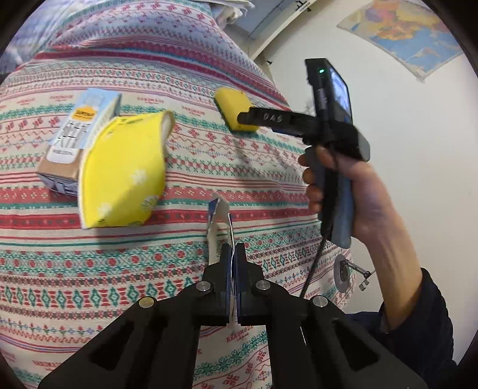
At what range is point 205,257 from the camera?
0.623ft

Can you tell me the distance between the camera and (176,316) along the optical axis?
0.196ft

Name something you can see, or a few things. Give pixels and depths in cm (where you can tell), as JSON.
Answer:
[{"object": "yellow tissue pack", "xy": [122, 170], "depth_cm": 11.6}, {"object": "torn wrapper scrap", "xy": [217, 221]}, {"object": "carton", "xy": [77, 131]}, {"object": "patterned cloth", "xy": [149, 269], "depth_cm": 15.3}]

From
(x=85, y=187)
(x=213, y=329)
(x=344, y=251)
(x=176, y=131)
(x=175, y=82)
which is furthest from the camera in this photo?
(x=344, y=251)

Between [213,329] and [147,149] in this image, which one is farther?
[213,329]

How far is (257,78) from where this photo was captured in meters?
0.39

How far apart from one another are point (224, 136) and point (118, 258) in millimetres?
238

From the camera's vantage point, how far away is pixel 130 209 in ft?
0.40

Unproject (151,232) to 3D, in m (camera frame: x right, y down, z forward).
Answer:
(-0.082, 0.030, 0.168)

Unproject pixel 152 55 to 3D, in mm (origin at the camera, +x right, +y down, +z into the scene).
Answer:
(-162, -295, 254)

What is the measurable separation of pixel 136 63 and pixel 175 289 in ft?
1.24

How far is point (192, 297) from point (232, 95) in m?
0.34

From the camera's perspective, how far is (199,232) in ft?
0.65

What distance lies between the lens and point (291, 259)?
10.61 inches

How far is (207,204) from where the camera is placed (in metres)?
0.22

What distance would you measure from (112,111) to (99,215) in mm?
124

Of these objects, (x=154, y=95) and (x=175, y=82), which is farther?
(x=175, y=82)

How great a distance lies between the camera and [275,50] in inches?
63.59
